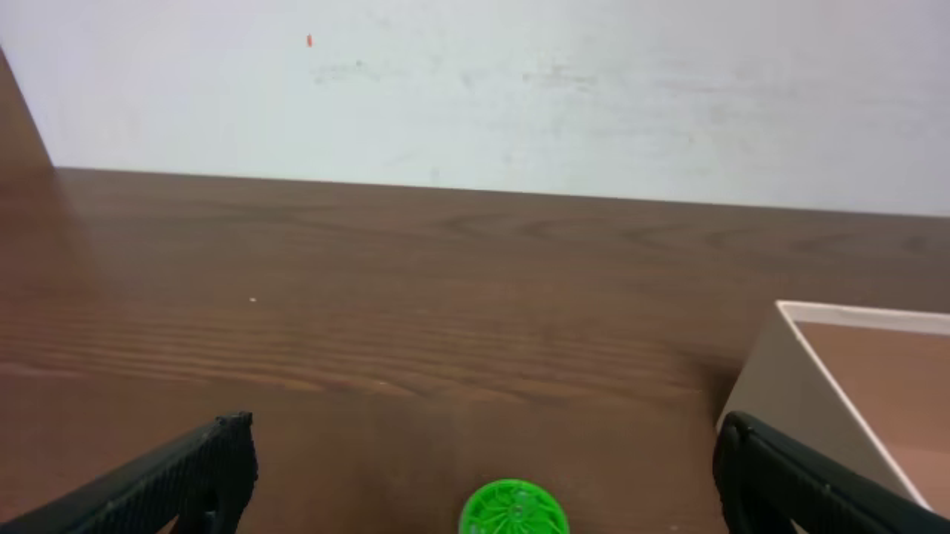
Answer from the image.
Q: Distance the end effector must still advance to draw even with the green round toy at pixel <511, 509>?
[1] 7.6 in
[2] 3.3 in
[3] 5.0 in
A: [2] 3.3 in
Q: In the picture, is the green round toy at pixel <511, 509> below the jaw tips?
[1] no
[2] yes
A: [2] yes
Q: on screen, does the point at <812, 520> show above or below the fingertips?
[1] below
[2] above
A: [1] below
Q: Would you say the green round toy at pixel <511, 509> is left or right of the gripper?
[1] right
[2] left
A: [1] right
